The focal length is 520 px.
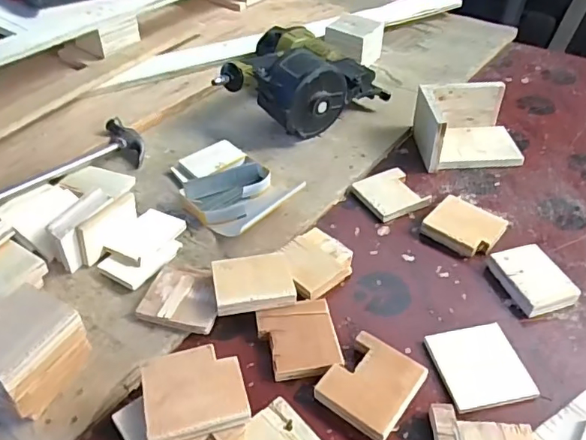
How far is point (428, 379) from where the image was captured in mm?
545

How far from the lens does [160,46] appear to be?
3.301ft

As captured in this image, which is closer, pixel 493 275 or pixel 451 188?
pixel 493 275

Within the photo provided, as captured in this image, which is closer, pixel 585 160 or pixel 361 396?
pixel 361 396

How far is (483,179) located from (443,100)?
149 mm

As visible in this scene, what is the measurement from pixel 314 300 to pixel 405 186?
0.249 m

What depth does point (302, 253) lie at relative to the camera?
2.117 feet

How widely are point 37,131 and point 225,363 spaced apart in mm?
561

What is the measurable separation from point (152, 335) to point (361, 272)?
0.867ft

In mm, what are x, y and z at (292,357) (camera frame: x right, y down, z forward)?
(-1, 147, 554)

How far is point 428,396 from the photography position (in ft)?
1.765

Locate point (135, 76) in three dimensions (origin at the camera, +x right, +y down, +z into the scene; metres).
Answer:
(-0.283, -0.258, 0.933)

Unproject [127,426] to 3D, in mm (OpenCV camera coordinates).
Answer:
(-150, 186, 468)

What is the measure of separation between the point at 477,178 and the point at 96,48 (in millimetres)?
727

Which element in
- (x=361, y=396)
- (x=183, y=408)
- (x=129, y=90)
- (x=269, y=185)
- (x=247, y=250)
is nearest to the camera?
(x=183, y=408)

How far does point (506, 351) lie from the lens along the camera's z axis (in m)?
0.567

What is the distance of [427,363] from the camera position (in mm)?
570

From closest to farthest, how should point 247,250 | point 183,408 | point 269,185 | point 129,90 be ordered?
point 183,408 < point 247,250 < point 269,185 < point 129,90

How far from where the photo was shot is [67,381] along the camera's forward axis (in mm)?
537

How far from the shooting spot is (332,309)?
2.025 feet

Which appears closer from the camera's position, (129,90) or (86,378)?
(86,378)

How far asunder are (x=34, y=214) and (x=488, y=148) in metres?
0.670

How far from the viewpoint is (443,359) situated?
0.562 meters
